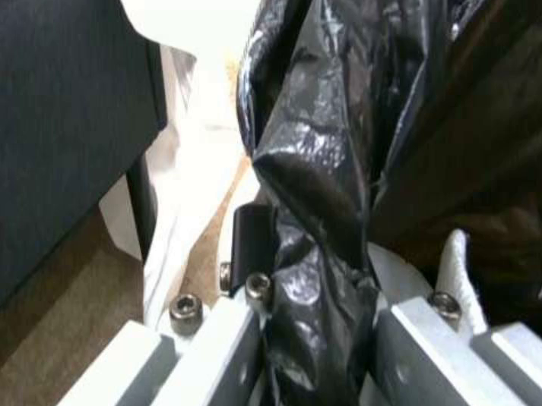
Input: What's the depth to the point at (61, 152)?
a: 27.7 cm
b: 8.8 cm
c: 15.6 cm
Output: a
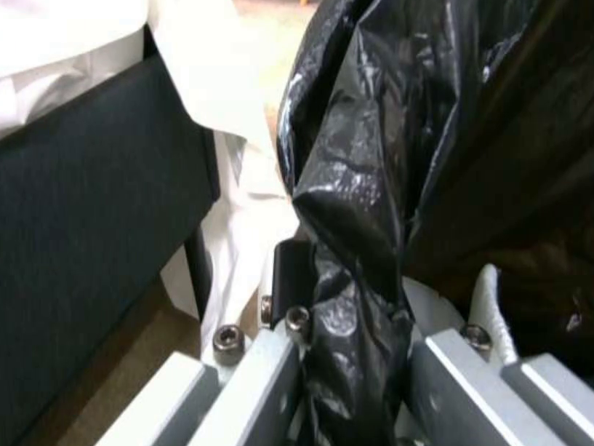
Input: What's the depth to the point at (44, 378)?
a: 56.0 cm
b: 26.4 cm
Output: b
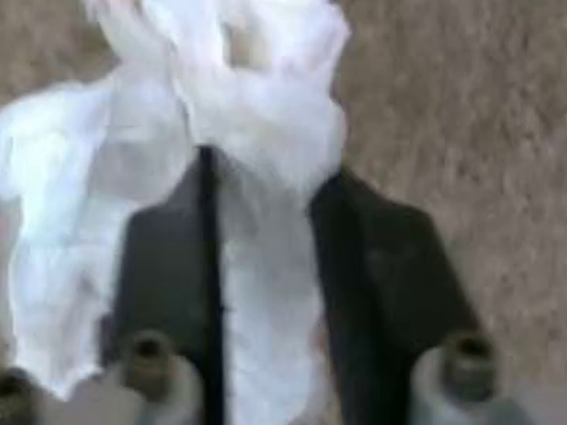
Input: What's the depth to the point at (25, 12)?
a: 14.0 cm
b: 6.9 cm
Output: a
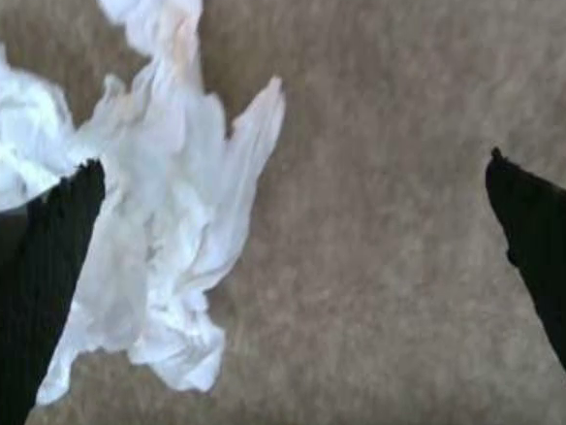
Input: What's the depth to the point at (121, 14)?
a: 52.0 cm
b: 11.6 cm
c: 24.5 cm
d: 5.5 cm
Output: b
